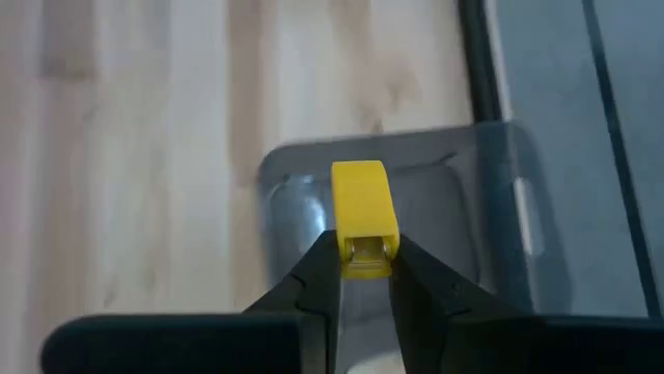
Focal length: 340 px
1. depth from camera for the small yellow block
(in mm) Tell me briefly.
Maybe 95 millimeters.
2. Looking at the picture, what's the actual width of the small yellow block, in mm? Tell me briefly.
Looks like 17 millimeters.
